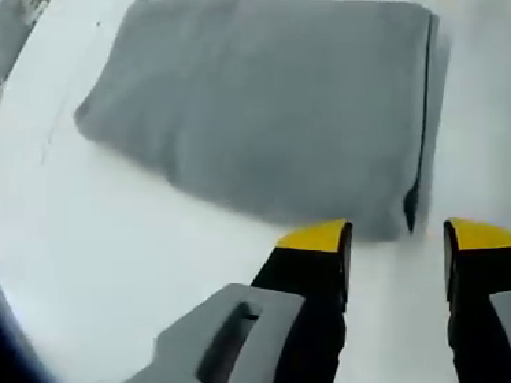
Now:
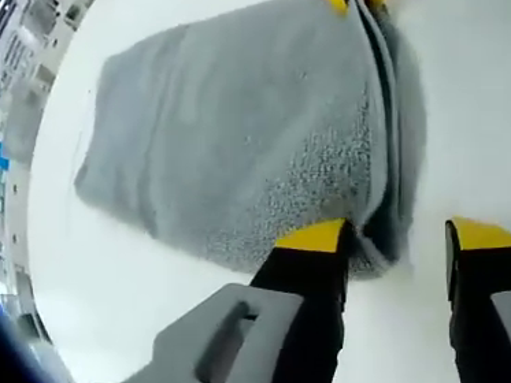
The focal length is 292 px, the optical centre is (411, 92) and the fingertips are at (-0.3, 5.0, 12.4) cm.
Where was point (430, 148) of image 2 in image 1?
[438, 154]
